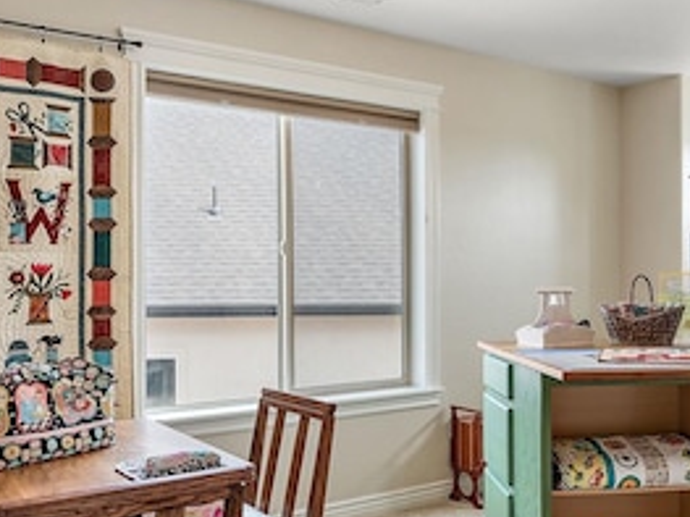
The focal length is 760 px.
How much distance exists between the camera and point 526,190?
15.0ft

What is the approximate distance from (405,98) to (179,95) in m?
1.23

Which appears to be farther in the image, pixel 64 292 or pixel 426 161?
pixel 426 161

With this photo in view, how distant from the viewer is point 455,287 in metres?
4.26

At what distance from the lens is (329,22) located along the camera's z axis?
385 cm

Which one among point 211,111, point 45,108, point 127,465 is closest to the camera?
point 127,465

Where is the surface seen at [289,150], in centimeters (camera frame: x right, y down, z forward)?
(-26, -53, 384)

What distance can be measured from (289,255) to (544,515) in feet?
6.19

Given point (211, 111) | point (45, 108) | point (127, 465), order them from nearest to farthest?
point (127, 465) → point (45, 108) → point (211, 111)

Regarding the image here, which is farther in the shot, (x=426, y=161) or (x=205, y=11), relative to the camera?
(x=426, y=161)

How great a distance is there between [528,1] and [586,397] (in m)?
1.87

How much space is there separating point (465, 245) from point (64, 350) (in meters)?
2.21

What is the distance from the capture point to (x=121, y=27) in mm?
3285

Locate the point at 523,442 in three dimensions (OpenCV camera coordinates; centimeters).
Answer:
(63, 65, 263)

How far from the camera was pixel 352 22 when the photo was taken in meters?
3.87

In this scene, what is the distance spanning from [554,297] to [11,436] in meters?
1.91

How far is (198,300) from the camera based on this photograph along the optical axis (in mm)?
3568

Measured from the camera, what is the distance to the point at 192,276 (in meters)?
3.56

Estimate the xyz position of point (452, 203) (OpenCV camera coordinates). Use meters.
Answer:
(0.61, -0.31, 4.26)

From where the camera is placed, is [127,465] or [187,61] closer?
[127,465]

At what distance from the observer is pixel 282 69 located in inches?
146

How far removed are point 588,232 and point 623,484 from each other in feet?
8.79

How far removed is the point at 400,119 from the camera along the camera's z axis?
161 inches
